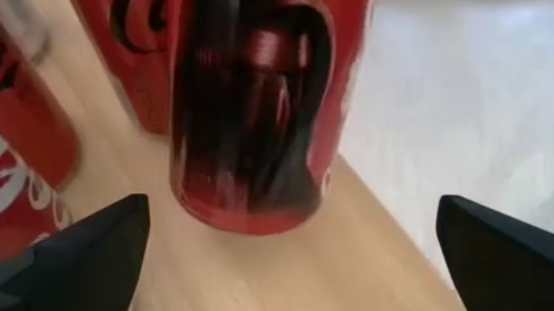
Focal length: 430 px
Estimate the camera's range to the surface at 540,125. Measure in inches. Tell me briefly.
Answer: Maybe 16 inches.
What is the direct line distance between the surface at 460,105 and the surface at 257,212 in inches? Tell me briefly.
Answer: 13 inches
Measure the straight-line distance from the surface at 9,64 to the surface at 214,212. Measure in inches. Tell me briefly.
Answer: They're about 4 inches apart.
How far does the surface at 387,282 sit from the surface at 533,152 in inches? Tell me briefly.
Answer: Around 11 inches.
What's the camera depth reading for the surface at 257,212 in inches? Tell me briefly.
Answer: It's about 6 inches away.
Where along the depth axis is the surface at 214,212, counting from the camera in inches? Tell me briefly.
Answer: The depth is 6 inches.
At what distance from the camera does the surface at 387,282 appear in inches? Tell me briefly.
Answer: Approximately 7 inches.
